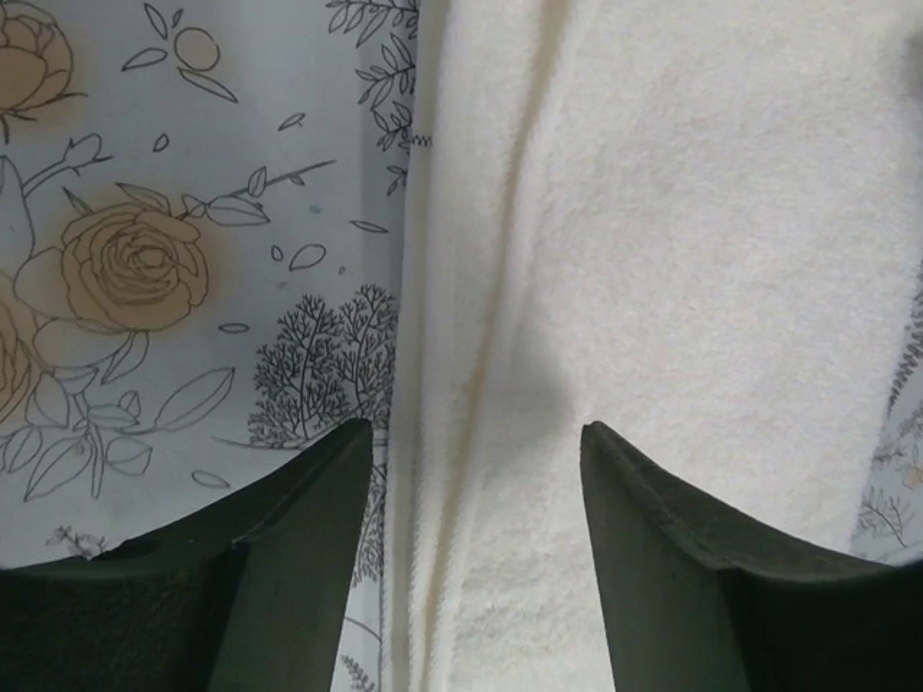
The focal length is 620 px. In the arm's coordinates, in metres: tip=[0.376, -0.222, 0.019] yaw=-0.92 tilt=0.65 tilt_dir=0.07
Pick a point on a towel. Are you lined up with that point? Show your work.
Towel: at (675, 159)
Where the gripper would land, going straight down: (457, 412)
Error right in the image ≈ 0.062 m
Error up in the image ≈ 0.062 m
Image right, in the arm's axes = (cos(yaw), sin(yaw)) = (cos(-0.92), sin(-0.92)) = (0.606, -0.796)
Image up, in the arm's axes = (-sin(yaw), cos(yaw)) = (0.796, 0.606)
Move = error right × image right + error up × image up = 0.062 × (0.606, -0.796) + 0.062 × (0.796, 0.606) = (0.087, -0.012) m
New position = tip + move = (0.376, -0.222) + (0.087, -0.012) = (0.463, -0.234) m
Length of the move = √(0.087² + (-0.012)²) = 0.088 m
Lined up (within 0.02 m)? 0.088 ≥ 0.02, so no
